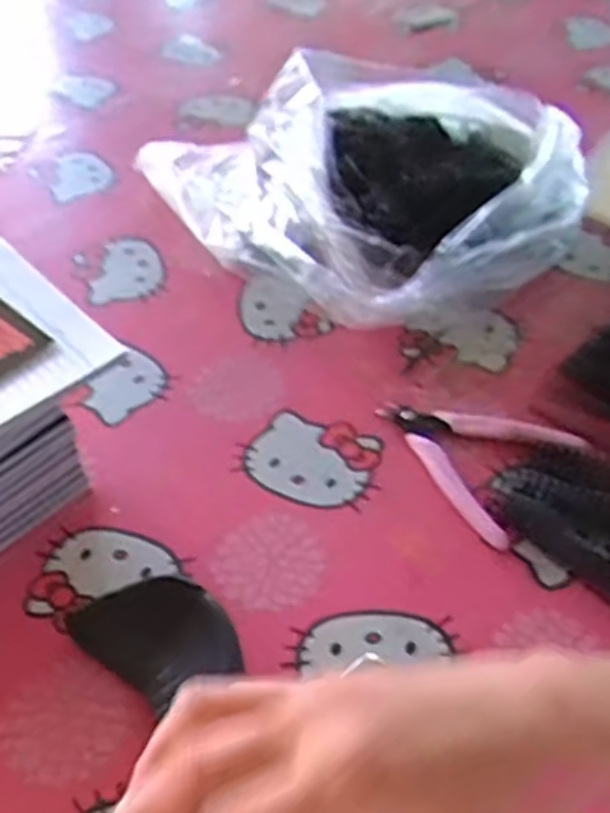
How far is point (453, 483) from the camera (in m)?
0.54
